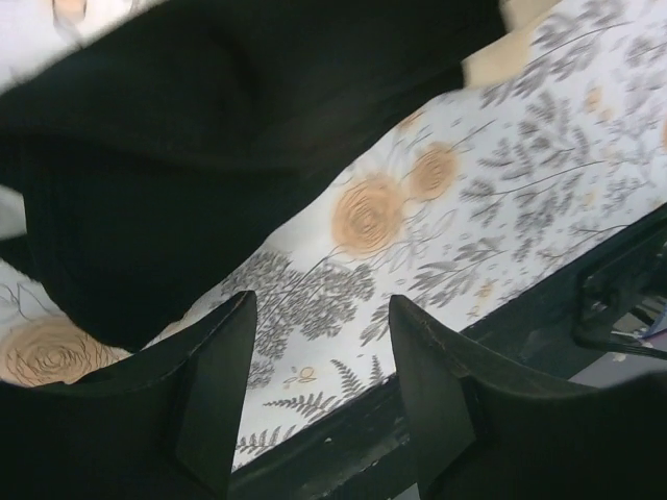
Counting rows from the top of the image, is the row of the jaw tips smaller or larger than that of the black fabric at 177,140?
larger
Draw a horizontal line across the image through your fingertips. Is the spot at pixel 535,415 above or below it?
below
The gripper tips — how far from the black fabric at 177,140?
7.4 centimeters
